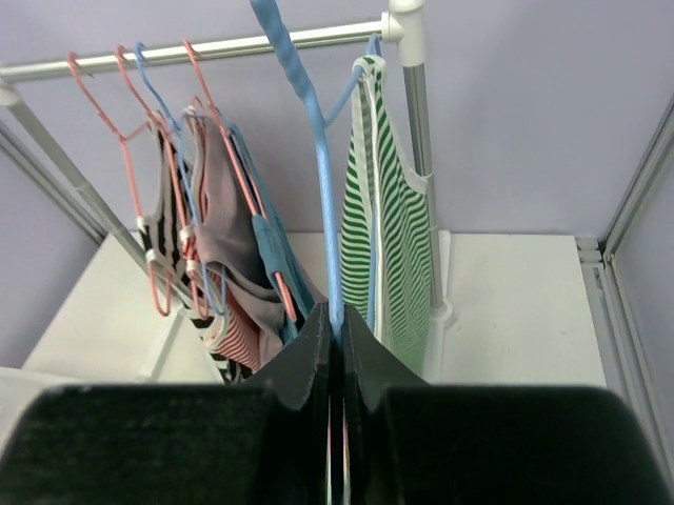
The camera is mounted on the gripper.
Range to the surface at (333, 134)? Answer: Roughly 71.4 centimetres.
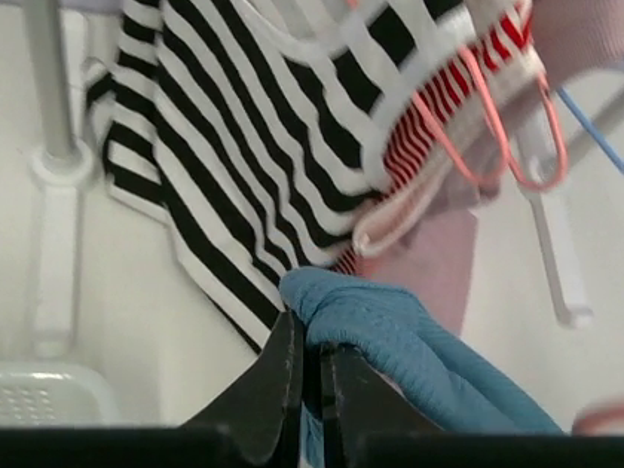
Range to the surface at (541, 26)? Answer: Roughly 28.3 centimetres.
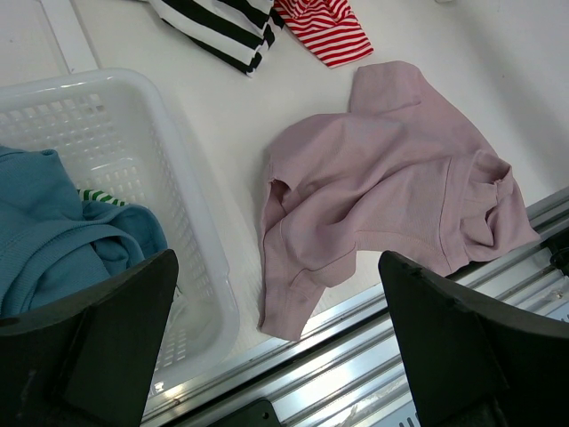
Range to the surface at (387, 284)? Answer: Roughly 14.4 centimetres.
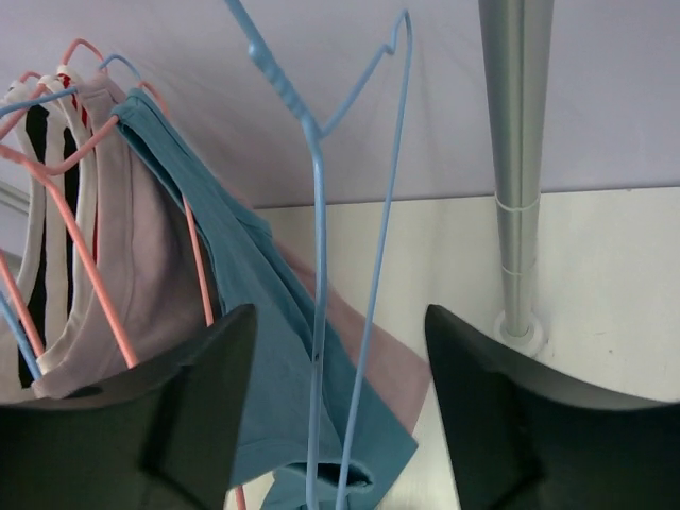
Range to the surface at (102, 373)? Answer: Roughly 24.3 centimetres.
